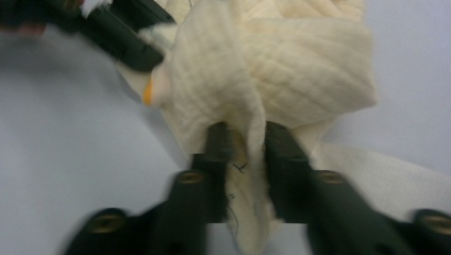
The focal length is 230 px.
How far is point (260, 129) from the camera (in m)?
0.089
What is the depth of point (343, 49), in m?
0.086
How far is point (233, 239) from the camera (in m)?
0.099
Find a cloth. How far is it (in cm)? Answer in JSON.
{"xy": [268, 58], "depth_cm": 9.4}
